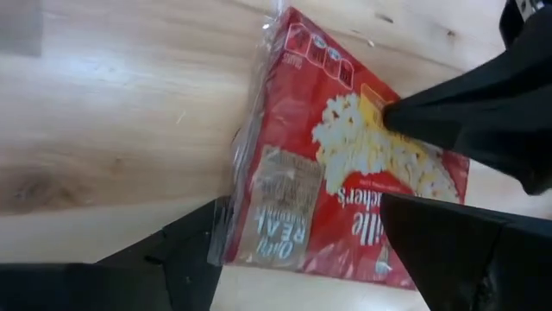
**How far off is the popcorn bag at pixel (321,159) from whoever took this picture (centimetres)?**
13.8cm.

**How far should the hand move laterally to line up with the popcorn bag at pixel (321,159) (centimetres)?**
Right 1.1cm.

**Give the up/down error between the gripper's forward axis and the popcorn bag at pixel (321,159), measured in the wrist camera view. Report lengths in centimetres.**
Up 0.8cm.

